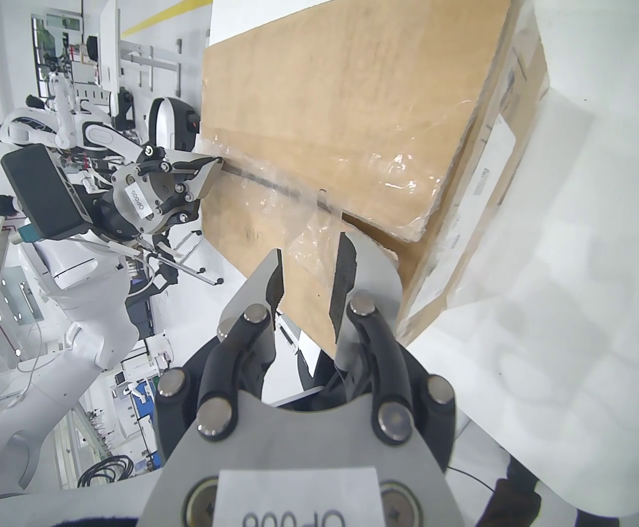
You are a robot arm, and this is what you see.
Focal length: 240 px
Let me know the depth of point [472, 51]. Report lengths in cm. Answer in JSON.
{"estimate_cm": 8.5}
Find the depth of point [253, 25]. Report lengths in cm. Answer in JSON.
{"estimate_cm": 42.4}
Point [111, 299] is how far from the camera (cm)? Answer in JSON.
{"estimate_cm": 38.0}
